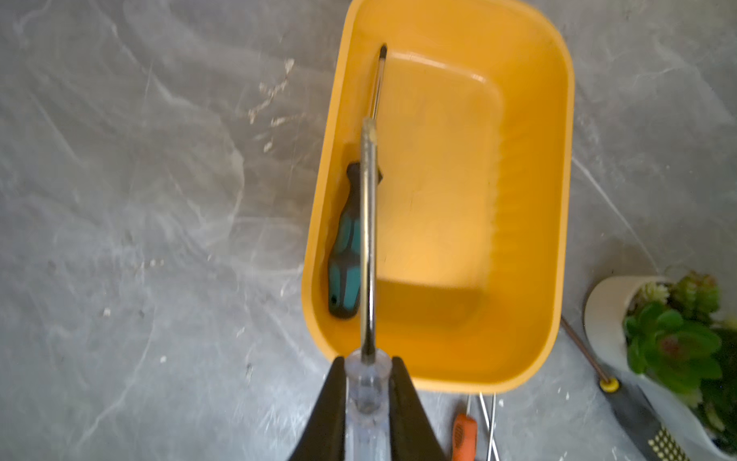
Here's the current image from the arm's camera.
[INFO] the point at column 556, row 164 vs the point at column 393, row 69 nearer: The point at column 556, row 164
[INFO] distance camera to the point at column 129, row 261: 19.5 cm
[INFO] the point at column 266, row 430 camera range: 20.6 cm
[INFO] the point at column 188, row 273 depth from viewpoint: 20.1 cm
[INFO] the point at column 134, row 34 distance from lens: 20.3 cm
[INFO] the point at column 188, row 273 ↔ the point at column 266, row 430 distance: 12.4 cm
